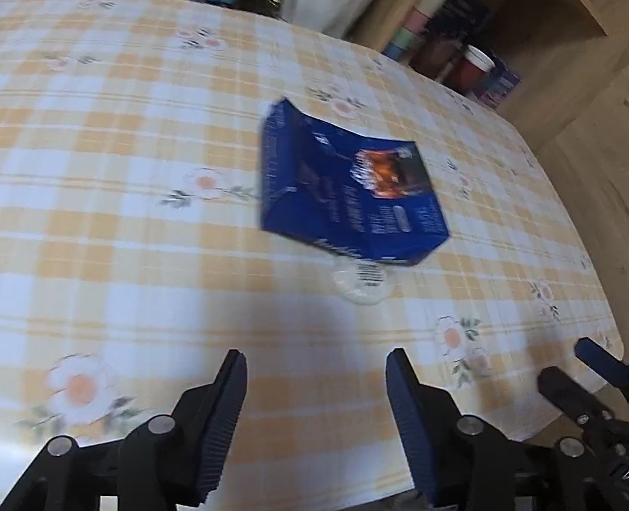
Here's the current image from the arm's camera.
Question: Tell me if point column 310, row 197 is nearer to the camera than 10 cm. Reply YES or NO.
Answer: NO

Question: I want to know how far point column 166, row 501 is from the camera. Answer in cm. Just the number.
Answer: 5.2

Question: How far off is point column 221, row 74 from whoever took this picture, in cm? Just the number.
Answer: 33.3

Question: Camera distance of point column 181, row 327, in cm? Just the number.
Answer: 19.5

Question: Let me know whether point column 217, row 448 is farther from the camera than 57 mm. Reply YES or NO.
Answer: YES

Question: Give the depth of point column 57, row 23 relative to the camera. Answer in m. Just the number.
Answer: 0.281

